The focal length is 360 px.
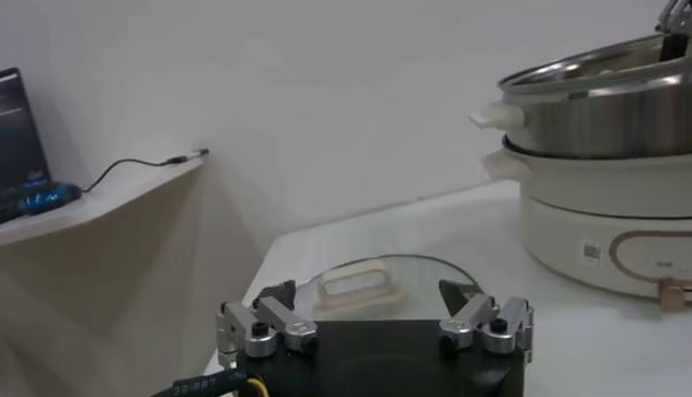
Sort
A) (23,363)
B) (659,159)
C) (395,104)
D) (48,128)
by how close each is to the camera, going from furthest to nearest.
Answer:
(23,363), (48,128), (395,104), (659,159)

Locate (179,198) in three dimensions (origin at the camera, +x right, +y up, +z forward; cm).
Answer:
(-36.3, 0.0, 78.3)

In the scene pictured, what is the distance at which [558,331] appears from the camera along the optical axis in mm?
332

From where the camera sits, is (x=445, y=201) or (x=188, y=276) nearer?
(x=445, y=201)

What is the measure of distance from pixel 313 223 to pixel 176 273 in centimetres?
35.1

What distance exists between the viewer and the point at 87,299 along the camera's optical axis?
2.850ft

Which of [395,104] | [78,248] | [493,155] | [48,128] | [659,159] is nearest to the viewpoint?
[659,159]

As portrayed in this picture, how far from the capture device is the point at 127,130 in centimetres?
74.8

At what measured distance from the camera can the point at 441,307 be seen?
413 mm

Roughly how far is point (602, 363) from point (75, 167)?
958 mm

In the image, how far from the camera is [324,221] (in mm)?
780

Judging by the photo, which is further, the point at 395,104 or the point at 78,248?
the point at 78,248

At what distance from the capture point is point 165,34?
0.689 m

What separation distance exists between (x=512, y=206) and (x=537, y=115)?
0.295 m

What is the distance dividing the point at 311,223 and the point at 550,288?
495 millimetres

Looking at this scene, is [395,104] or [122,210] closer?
[395,104]

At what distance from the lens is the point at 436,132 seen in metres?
0.718

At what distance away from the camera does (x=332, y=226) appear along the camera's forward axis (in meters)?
0.740

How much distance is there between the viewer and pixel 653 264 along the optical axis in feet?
1.018

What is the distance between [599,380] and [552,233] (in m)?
0.151

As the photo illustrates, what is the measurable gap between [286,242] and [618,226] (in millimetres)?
551

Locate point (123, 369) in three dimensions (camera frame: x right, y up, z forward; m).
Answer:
(-0.579, -0.443, 0.925)

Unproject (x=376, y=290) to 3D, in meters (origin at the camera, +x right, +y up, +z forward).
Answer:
(0.035, -0.106, 0.415)
